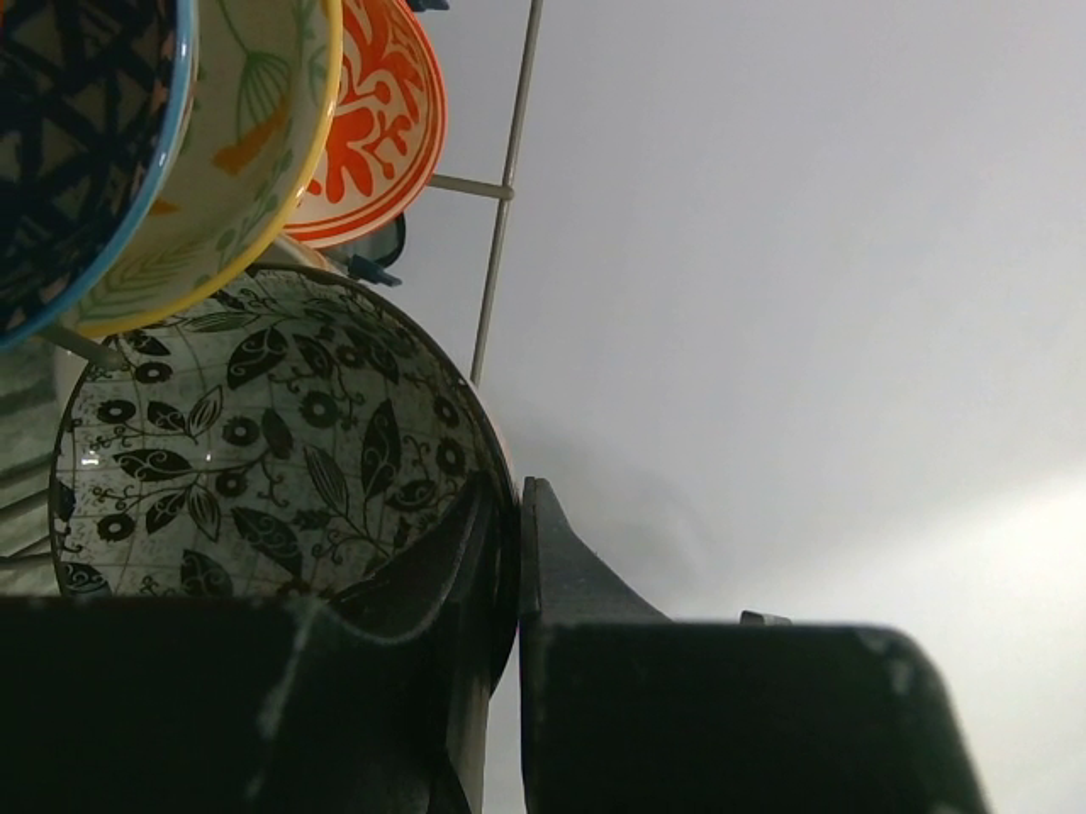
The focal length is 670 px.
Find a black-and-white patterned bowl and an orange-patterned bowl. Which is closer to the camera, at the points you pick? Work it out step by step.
Black-and-white patterned bowl: pixel (284, 431), depth ≈ 17.6 cm
Orange-patterned bowl: pixel (386, 139), depth ≈ 23.9 cm
Comparison: 17.6 < 23.9
Answer: black-and-white patterned bowl
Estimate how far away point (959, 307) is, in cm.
56.9
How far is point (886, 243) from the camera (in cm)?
56.0
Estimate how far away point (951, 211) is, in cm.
54.9
